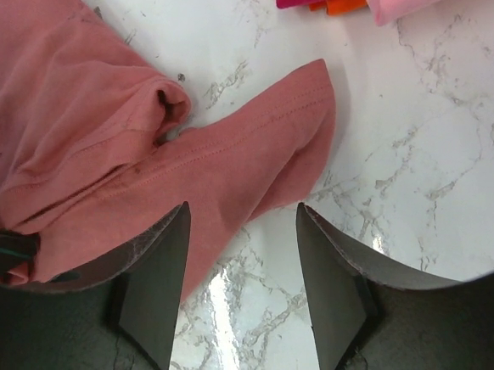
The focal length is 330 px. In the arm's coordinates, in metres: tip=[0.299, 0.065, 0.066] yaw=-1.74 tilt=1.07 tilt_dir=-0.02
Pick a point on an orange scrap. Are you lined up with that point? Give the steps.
Orange scrap: at (346, 3)
Where the gripper would land, going straight down: (267, 217)
Gap right in the picture ≈ 0.054 m
Gap up in the picture ≈ 0.119 m
Picture right, in the arm's axes = (cos(yaw), sin(yaw)) = (cos(-1.74), sin(-1.74)) = (-0.168, -0.986)
Picture up, in the arm's axes = (-sin(yaw), cos(yaw)) = (0.986, -0.168)
Move = gap right · picture right + gap up · picture up = 0.054 · (-0.168, -0.986) + 0.119 · (0.986, -0.168) = (0.108, -0.073) m
Goal = tip + move = (0.299, 0.065) + (0.108, -0.073) = (0.407, -0.008) m
Distance to move = √(0.108² + (-0.073)²) = 0.130 m
Lined up (within 0.02 m)? 0.130 ≥ 0.02, so no
